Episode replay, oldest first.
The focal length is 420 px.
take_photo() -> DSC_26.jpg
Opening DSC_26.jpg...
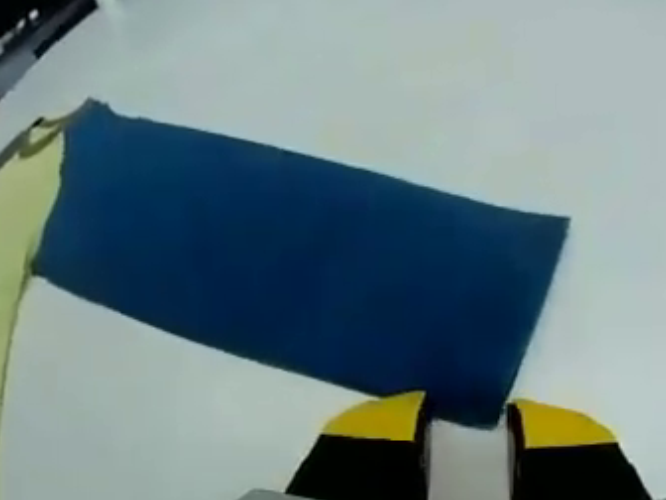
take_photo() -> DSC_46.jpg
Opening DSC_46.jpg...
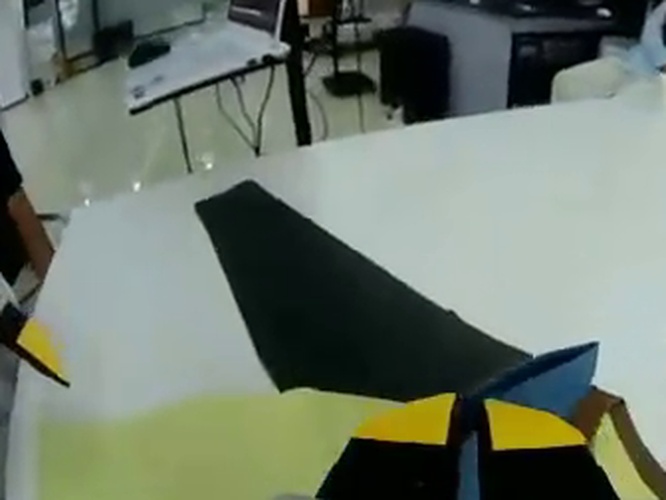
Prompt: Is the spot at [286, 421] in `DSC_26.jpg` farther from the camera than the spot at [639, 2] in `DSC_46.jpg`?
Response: no

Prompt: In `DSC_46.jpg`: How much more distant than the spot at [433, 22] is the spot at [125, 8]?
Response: 260.3 cm

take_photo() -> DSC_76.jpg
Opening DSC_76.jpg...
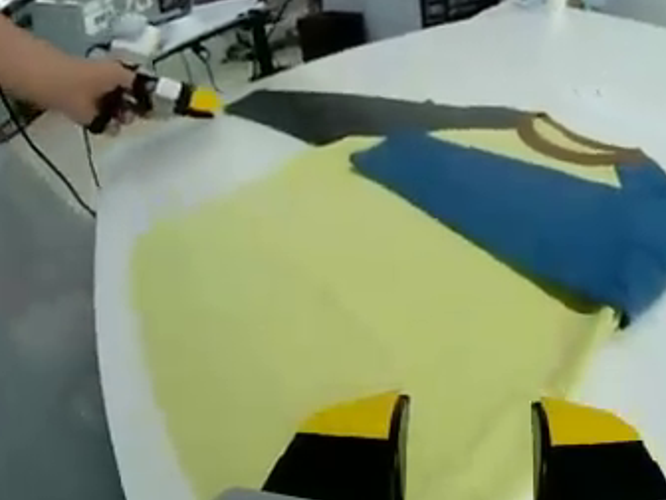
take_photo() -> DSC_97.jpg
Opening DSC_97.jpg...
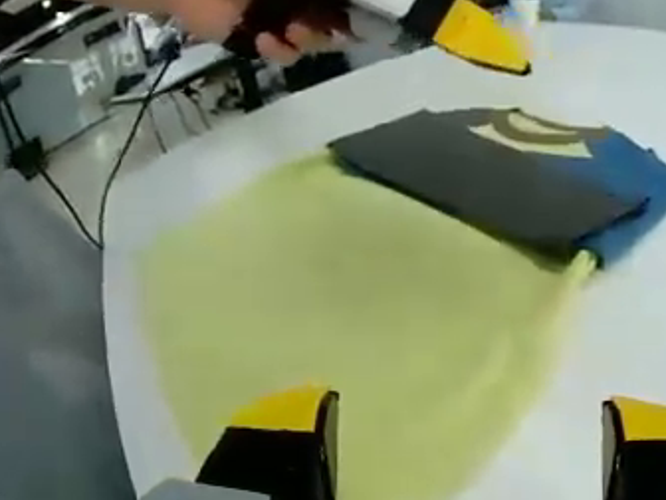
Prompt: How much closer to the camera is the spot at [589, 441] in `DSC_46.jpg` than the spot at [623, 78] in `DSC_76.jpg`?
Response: 25.5 cm

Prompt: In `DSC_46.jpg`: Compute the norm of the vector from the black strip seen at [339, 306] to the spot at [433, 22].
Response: 250.6 cm

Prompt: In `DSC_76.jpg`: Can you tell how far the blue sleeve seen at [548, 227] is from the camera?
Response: 27.2 cm

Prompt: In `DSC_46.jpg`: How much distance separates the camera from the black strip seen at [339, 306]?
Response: 34.7 cm

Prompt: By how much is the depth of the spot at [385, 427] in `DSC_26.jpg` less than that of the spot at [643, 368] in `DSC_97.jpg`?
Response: 6.7 cm

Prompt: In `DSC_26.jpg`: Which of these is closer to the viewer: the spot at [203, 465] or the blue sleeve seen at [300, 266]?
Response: the spot at [203, 465]

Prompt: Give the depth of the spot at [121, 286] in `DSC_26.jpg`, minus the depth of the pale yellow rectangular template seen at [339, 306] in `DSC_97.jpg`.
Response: -6.4 cm

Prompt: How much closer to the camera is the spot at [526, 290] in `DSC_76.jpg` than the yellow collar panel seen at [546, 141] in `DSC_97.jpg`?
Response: 11.3 cm

